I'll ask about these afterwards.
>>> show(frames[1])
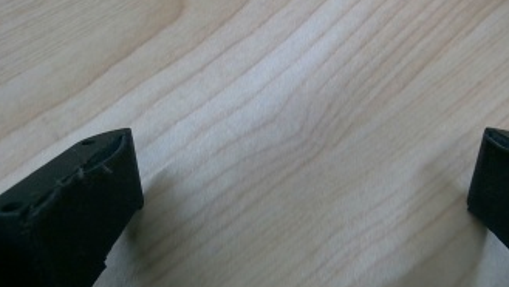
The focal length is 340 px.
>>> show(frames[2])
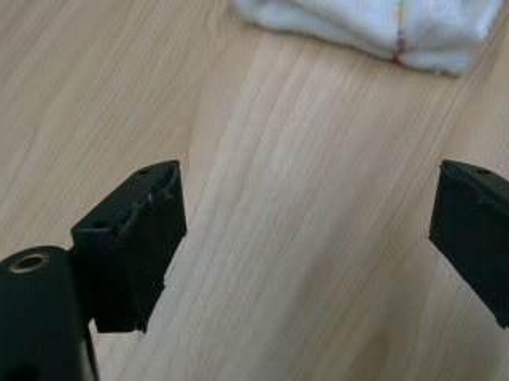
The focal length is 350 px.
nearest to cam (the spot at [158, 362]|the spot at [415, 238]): The spot at [415, 238]
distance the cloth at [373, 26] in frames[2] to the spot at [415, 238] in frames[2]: 9 cm
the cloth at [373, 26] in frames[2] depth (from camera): 15 cm
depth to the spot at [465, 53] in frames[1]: 11 cm
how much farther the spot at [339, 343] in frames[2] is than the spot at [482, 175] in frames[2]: 4 cm
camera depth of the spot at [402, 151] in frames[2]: 14 cm
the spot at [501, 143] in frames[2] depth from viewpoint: 13 cm
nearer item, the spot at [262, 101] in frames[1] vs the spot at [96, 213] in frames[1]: The spot at [96, 213] in frames[1]
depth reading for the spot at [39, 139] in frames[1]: 11 cm
